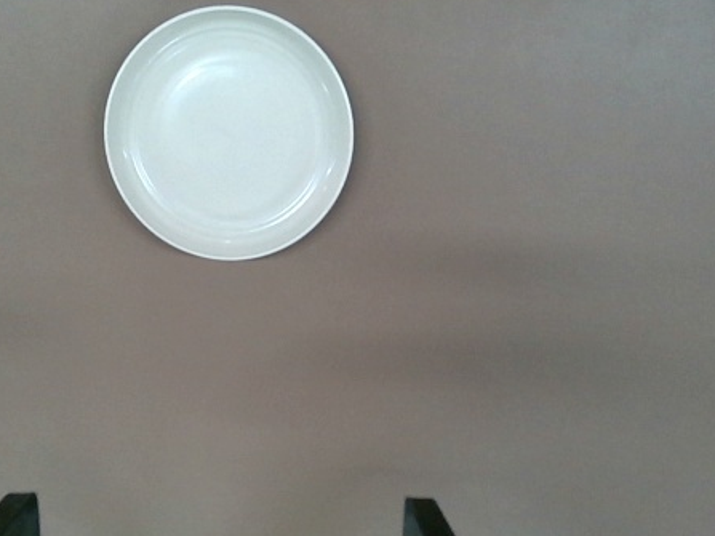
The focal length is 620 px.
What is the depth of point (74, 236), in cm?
54.1
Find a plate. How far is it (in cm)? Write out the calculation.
Pixel: (229, 114)
Opposite edges: (228, 7), (228, 260)
Size in pixels = 260 - 7 = 253 px
True size ≈ 19.9 cm
Distance from the camera = focal length · true size / size in pixels = 620 · 19.9 / 253 = 48.8 cm
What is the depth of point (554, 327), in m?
0.571
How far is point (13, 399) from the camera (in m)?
0.589
